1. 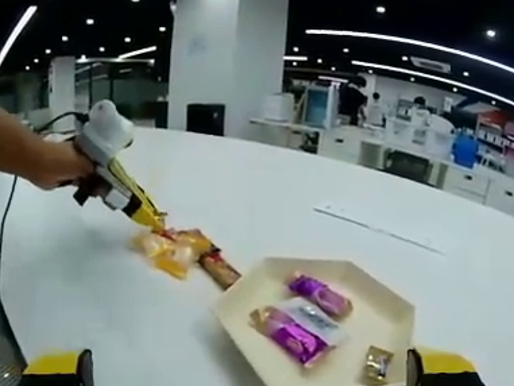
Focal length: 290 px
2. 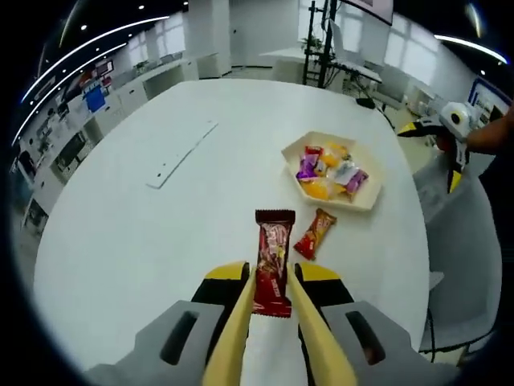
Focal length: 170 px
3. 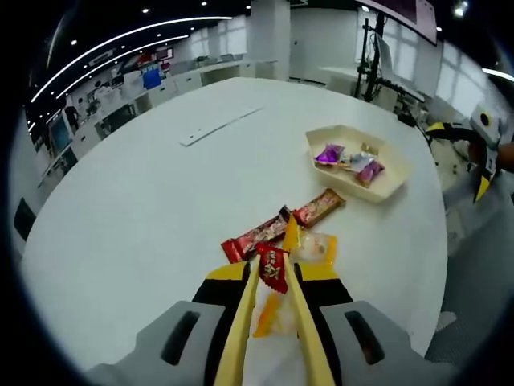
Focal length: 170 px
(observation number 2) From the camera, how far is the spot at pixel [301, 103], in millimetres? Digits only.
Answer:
552
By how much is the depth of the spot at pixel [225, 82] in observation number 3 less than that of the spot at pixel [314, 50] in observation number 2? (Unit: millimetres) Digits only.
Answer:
325
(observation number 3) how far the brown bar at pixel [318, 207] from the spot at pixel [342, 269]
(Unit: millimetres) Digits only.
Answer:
88
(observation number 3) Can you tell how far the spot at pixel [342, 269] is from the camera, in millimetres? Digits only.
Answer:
170
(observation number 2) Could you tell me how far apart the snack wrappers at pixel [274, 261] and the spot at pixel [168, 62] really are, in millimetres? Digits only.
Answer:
4868
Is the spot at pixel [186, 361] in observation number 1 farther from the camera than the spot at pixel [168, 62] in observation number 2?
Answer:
no
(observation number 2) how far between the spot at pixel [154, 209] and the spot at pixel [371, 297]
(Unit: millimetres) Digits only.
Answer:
409
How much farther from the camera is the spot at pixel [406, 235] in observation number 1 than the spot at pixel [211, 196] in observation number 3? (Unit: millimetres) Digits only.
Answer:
273
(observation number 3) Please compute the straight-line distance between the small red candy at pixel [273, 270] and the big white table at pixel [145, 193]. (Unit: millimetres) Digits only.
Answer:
283
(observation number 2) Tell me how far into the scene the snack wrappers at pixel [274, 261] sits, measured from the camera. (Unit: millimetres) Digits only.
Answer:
130
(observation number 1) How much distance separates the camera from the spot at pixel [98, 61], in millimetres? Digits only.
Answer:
5007
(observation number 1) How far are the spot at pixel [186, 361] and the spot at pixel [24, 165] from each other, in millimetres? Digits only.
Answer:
312
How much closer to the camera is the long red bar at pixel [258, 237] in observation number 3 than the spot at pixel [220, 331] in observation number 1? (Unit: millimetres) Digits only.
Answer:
72
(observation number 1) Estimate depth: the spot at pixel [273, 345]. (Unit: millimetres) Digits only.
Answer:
244
